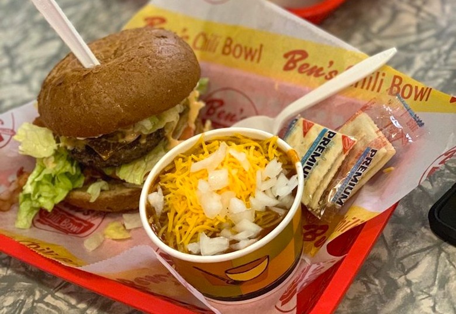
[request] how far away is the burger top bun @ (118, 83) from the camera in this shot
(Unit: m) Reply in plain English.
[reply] The camera sees the burger top bun @ (118, 83) at a depth of 0.523 metres.
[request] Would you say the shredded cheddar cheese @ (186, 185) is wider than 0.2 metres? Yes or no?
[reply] no
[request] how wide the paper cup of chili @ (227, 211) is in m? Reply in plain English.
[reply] The true width of the paper cup of chili @ (227, 211) is 0.101 metres.
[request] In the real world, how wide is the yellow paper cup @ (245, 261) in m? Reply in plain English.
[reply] In reality, the yellow paper cup @ (245, 261) is 0.101 metres wide.
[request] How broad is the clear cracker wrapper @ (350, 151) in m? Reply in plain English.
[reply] A grasp on the clear cracker wrapper @ (350, 151) requires a jaw opening of about 0.055 metres.
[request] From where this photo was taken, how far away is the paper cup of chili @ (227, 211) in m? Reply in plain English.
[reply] Looking through the camera, the paper cup of chili @ (227, 211) is about 0.463 metres away.
